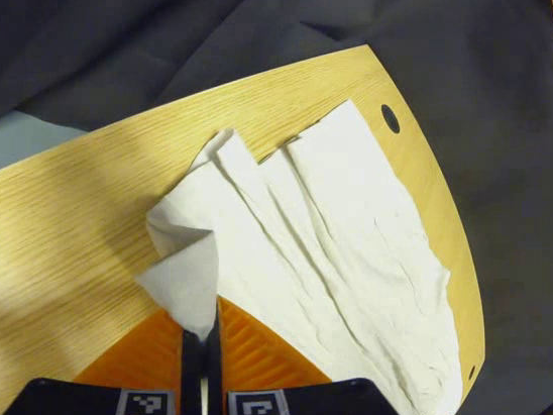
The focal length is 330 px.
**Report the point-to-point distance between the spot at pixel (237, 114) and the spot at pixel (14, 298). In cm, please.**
25.3 centimeters.

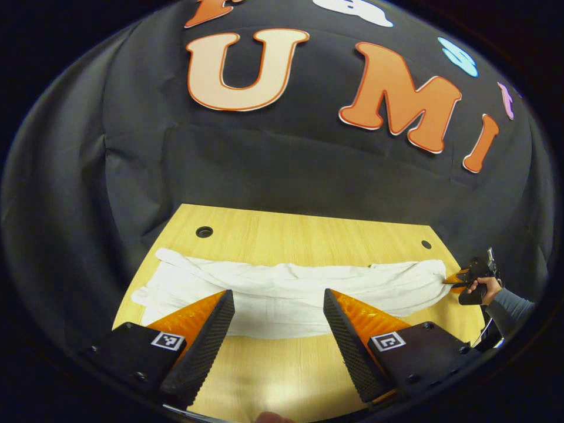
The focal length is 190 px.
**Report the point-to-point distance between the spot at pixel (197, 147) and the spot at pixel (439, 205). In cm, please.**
100.2 centimeters.

